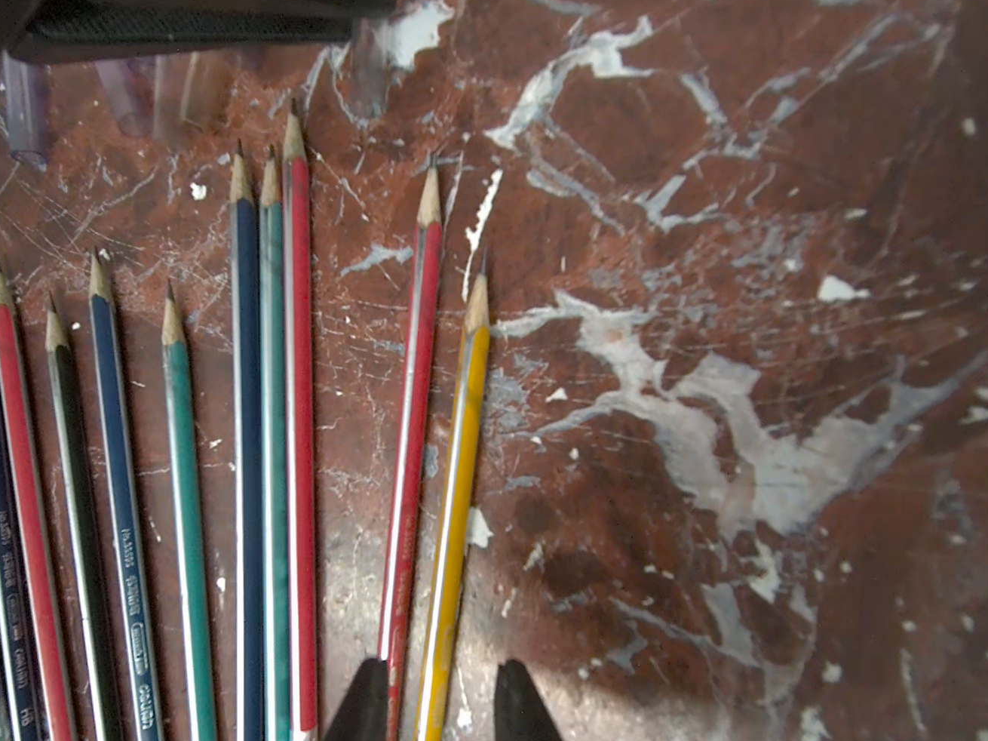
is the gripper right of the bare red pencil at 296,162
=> yes
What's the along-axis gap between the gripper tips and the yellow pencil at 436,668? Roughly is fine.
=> 3 cm
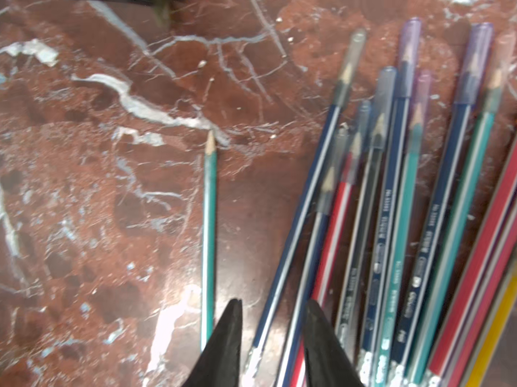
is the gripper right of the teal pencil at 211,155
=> yes
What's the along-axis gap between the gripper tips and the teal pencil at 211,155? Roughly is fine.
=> 8 cm
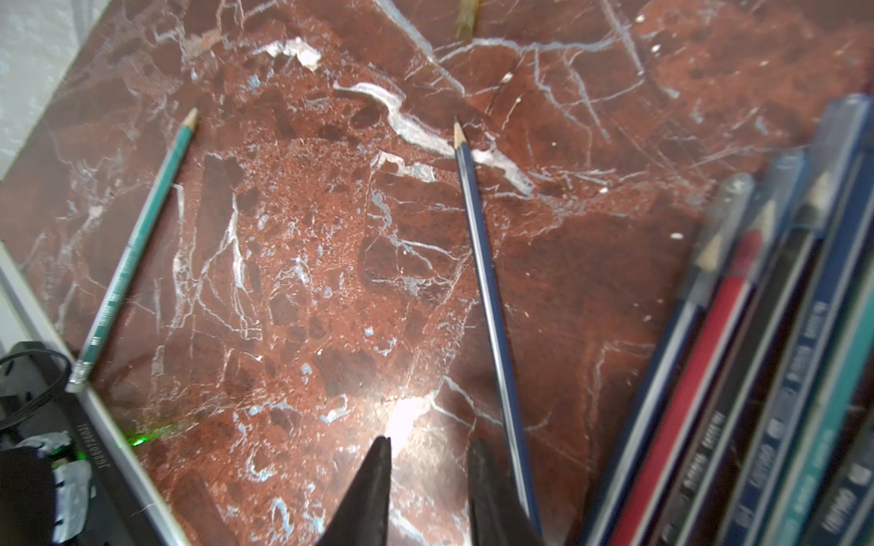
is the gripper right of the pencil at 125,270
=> yes
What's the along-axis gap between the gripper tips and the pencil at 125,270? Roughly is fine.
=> 11 cm
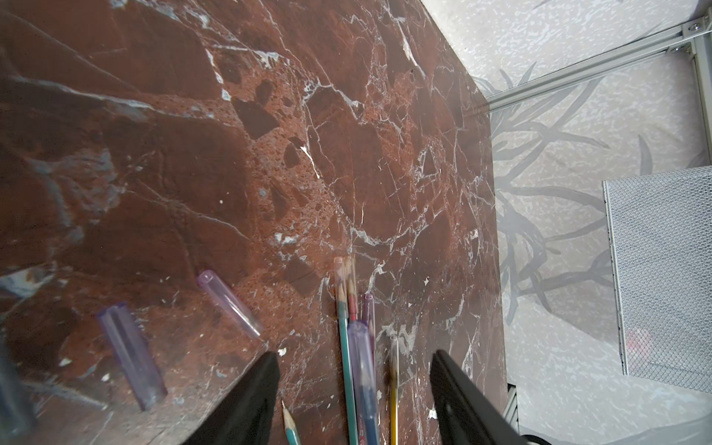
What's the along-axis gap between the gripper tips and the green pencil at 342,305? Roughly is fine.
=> 9 cm
